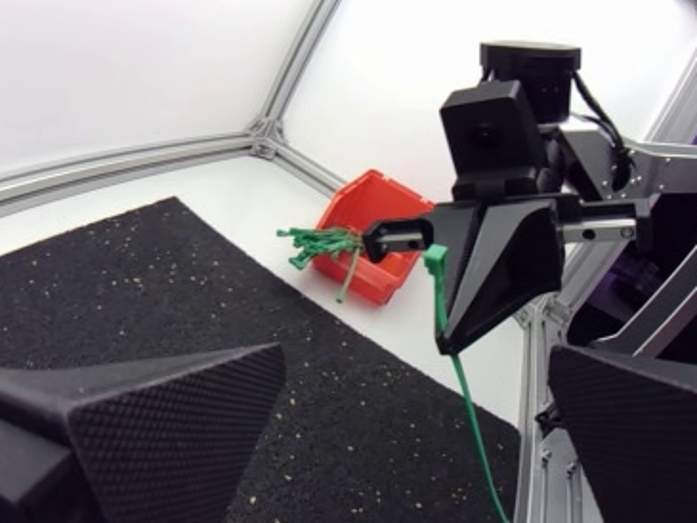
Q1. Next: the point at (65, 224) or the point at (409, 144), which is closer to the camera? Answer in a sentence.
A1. When the point at (65, 224) and the point at (409, 144) are compared by distance to the camera, the closer is the point at (65, 224).

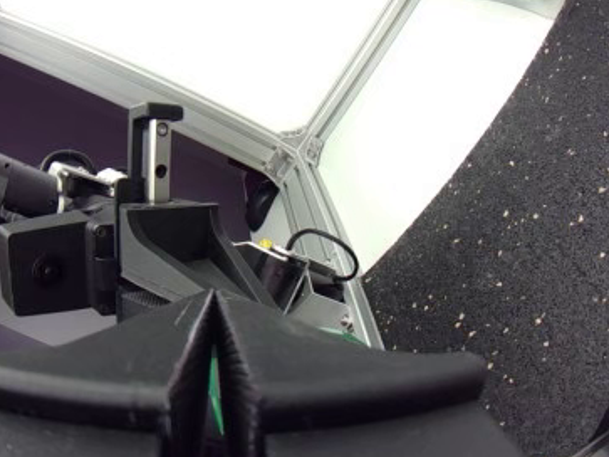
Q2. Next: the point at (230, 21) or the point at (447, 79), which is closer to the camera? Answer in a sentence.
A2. When the point at (230, 21) and the point at (447, 79) are compared by distance to the camera, the closer is the point at (447, 79).

